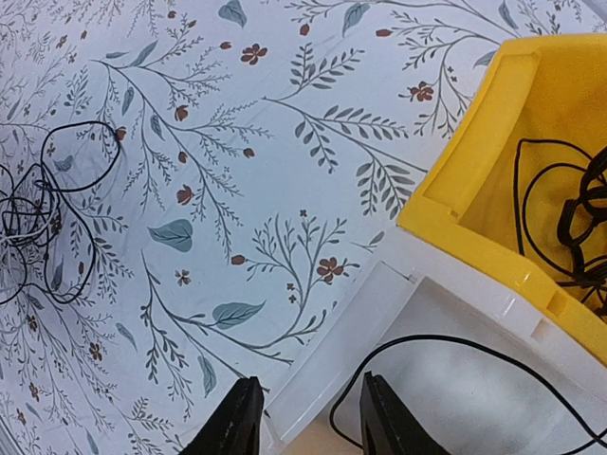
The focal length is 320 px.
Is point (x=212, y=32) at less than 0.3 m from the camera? yes
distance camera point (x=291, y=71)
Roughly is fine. 0.18 m
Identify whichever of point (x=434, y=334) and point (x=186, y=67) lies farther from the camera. point (x=186, y=67)
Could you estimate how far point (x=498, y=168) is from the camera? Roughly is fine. 0.15 m
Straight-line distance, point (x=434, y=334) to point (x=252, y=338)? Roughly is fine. 0.10 m
